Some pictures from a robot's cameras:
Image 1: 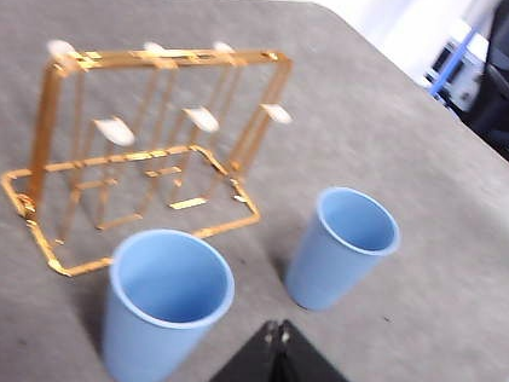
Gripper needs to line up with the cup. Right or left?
left
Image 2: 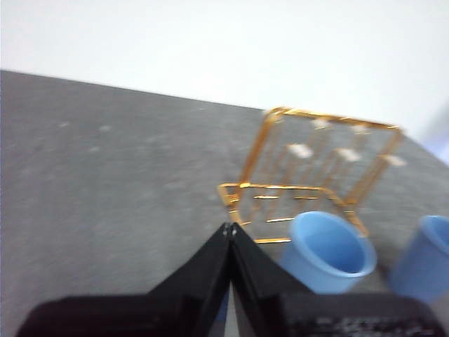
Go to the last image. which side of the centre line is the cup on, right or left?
right
